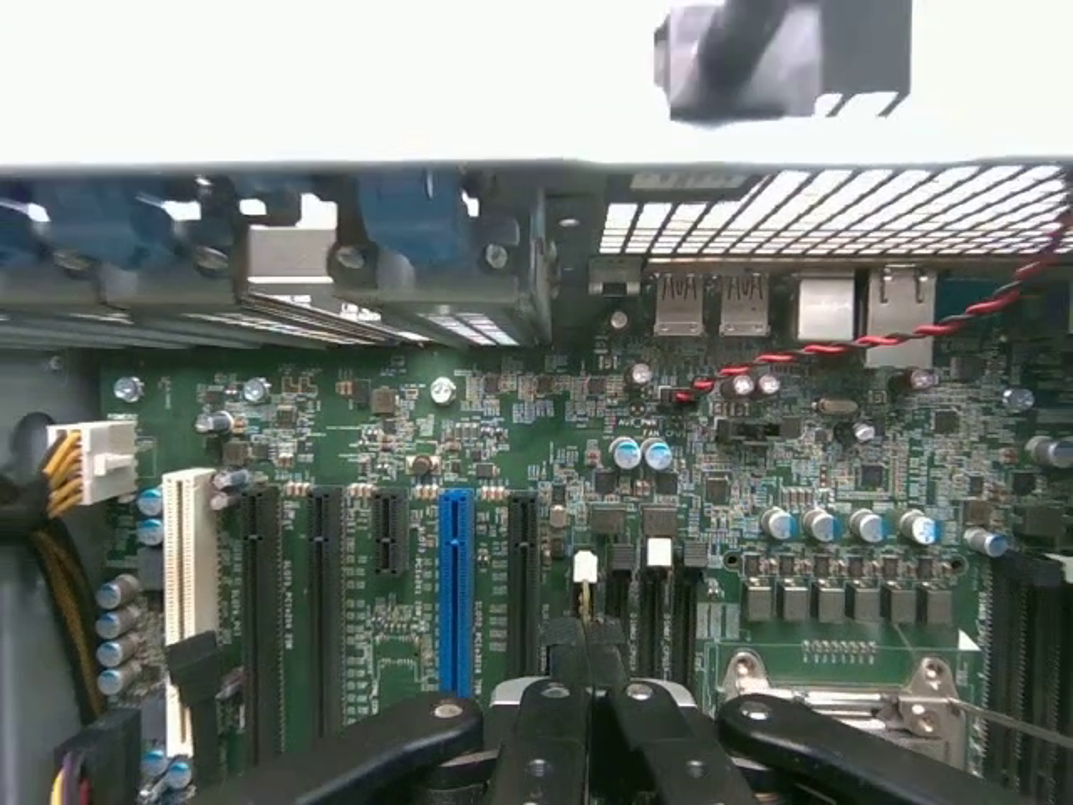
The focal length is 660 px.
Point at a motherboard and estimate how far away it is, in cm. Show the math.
Pixel: (788, 529)
Endpoints: (111, 551), (1005, 549)
Size in pixels = sqrt((1005 - 111)^2 + (551 - 549)^2) = 894 px
True size ≈ 27.3 cm
Distance from the camera = focal length * true size / size in pixels = 660 * 27.3 / 894 = 20.2 cm
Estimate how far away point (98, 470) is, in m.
0.188
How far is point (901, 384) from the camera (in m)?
0.194
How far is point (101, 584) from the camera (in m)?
0.207
